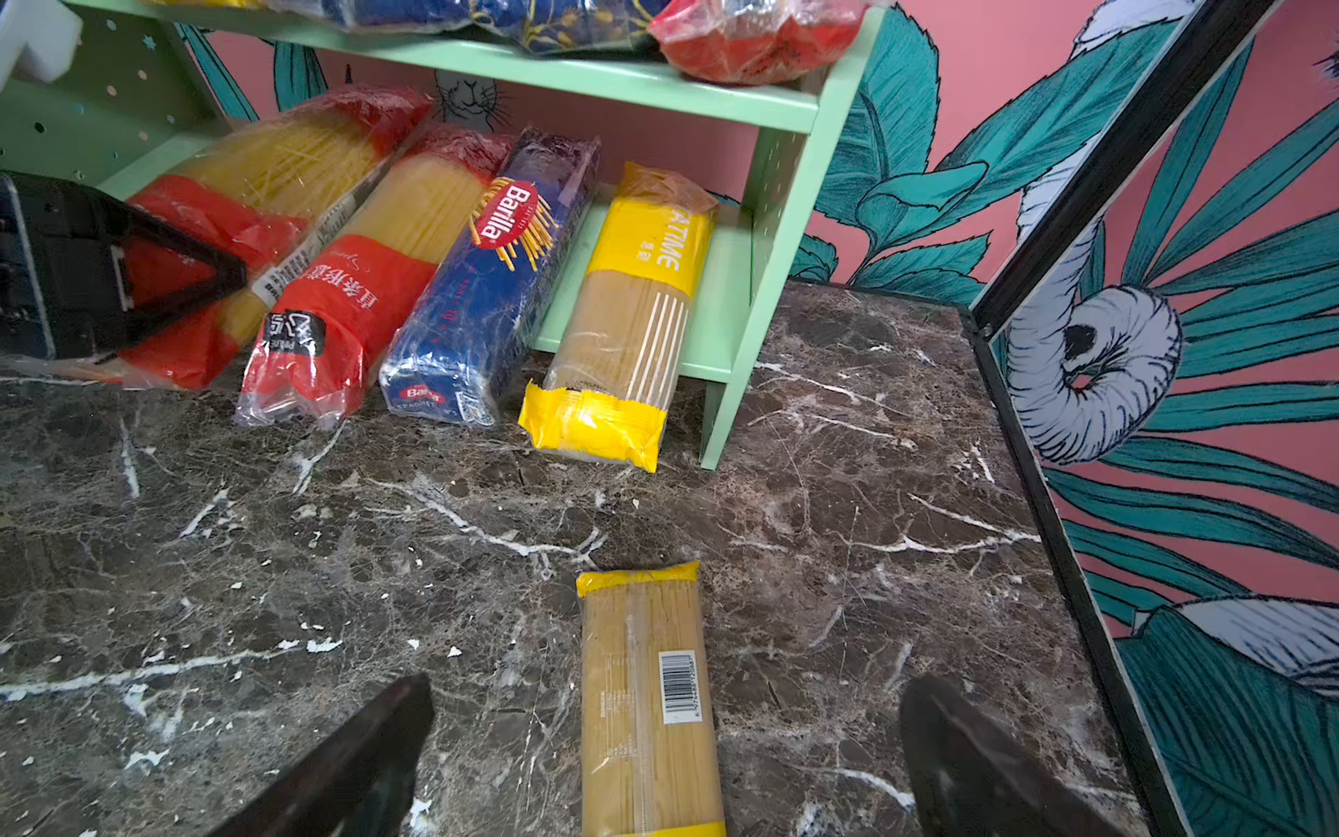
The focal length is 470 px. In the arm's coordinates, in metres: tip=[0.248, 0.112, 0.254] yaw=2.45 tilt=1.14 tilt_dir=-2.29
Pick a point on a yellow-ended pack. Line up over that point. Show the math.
Yellow-ended pack: pixel (597, 408)
Going straight down, the gripper lands at: (629, 782)
Gap right in the image: about -0.026 m
Gap up in the image: about 0.143 m
Image right, in the arm's axes = (cos(yaw), sin(yaw)) = (cos(2.45), sin(2.45)) = (-0.770, 0.638)
Image up, in the arm's axes = (-sin(yaw), cos(yaw)) = (-0.638, -0.770)
Move = gap right * image right + gap up * image up = -0.026 * (-0.770, 0.638) + 0.143 * (-0.638, -0.770) = (-0.071, -0.127) m
Goal = tip + move = (0.248, 0.112) + (-0.071, -0.127) = (0.177, -0.015) m
Length of the move = sqrt((-0.071)^2 + (-0.127)^2) = 0.145 m
Lined up before moving (within 0.02 m)? 0.145 >= 0.02, so no
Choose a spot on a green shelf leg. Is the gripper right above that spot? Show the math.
Green shelf leg: pixel (788, 187)
Going straight down, the gripper lands at: (629, 782)
Gap right in the image: about 0.062 m
Gap up in the image: about 0.209 m
Image right, in the arm's axes = (cos(yaw), sin(yaw)) = (cos(2.45), sin(2.45)) = (-0.770, 0.638)
Image up, in the arm's axes = (-sin(yaw), cos(yaw)) = (-0.638, -0.770)
Move = gap right * image right + gap up * image up = 0.062 * (-0.770, 0.638) + 0.209 * (-0.638, -0.770) = (-0.181, -0.121) m
Goal = tip + move = (0.248, 0.112) + (-0.181, -0.121) = (0.067, -0.009) m
Length of the move = sqrt((-0.181)^2 + (-0.121)^2) = 0.218 m
Lined up (within 0.02 m)? 0.218 >= 0.02, so no
